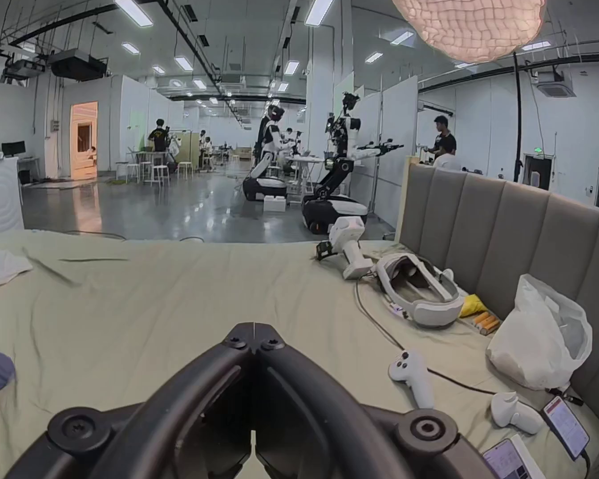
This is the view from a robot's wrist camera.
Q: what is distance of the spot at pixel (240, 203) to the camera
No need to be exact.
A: About 381cm.
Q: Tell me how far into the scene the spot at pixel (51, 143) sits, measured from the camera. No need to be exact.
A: About 420cm.
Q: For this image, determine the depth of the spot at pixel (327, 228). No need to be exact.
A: About 264cm.
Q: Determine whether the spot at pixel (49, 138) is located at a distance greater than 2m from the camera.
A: Yep.
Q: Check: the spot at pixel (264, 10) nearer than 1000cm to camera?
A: Yep.
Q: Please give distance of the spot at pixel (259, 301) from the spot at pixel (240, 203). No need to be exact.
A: About 337cm.
